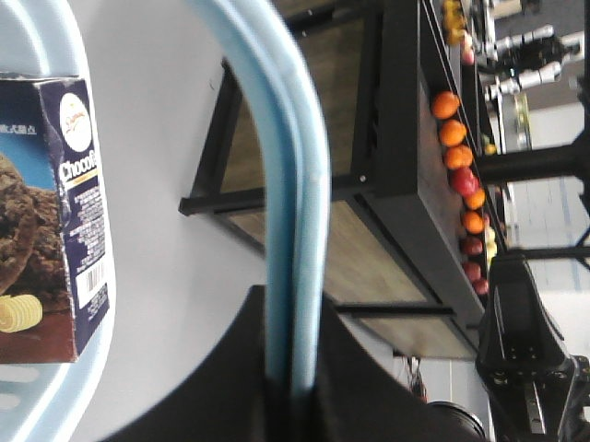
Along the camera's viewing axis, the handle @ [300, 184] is 3.2 in out.
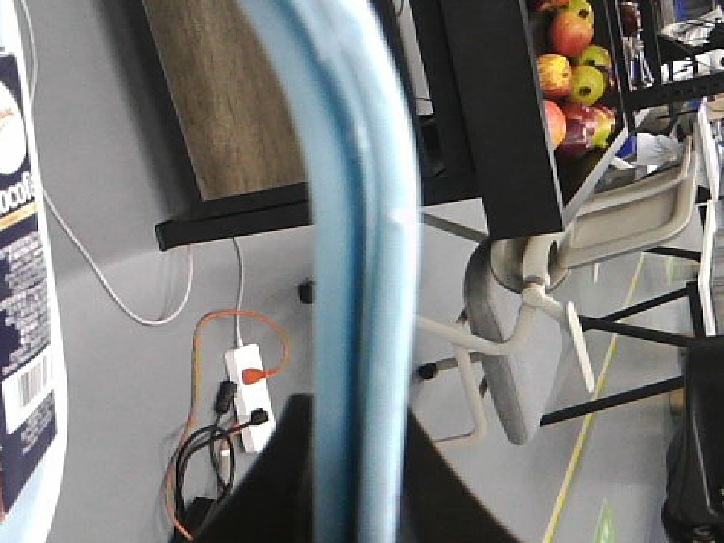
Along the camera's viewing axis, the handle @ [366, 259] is 3.1 in out.
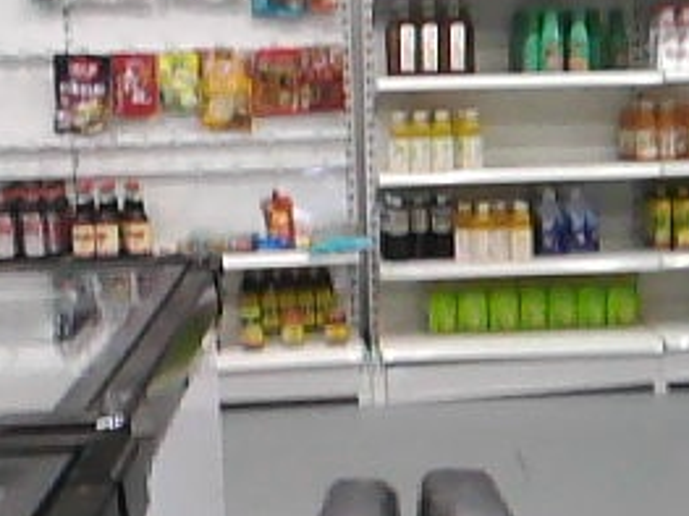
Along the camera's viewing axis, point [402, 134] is 158.3 in out.
